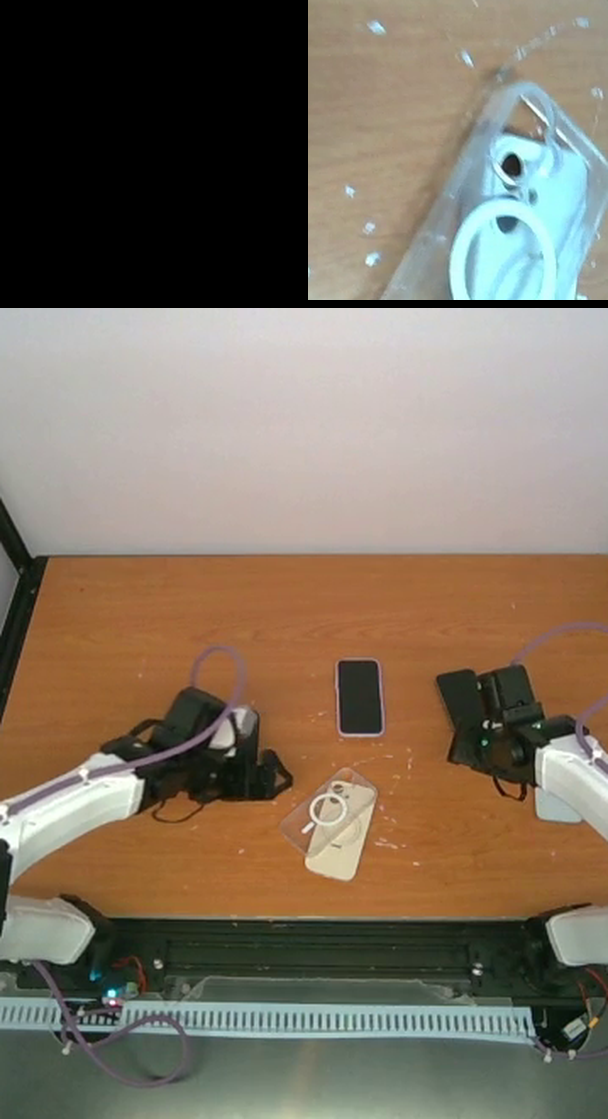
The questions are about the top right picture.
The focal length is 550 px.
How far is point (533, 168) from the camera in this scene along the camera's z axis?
24.7cm

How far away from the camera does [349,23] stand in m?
0.190

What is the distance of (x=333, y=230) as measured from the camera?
18.4 cm

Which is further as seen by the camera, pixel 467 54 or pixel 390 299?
pixel 467 54

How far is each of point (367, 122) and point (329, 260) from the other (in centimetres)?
5.1

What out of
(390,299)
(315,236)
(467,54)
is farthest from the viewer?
(467,54)

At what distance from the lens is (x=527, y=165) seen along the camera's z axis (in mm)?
243

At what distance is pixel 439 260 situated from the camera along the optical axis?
0.219 metres

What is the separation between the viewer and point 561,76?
285 mm

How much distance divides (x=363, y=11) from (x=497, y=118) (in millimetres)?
72

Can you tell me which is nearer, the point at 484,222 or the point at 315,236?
the point at 315,236

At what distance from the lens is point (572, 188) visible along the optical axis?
26.5 centimetres

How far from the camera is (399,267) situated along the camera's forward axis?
0.675 ft

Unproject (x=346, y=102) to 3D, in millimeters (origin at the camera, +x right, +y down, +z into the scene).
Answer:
(-39, -16, 189)

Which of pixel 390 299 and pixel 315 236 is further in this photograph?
pixel 390 299

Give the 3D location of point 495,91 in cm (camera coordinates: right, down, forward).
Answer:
(1.5, -2.5, 24.8)

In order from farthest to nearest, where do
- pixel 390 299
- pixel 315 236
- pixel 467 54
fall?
pixel 467 54 → pixel 390 299 → pixel 315 236

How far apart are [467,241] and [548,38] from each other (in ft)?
0.378

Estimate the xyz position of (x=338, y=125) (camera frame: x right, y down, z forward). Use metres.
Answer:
(-0.041, -0.008, 0.186)

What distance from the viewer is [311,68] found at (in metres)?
0.179

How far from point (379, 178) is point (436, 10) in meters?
0.072

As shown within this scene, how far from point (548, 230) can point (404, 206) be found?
0.076m

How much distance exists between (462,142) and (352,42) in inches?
2.60
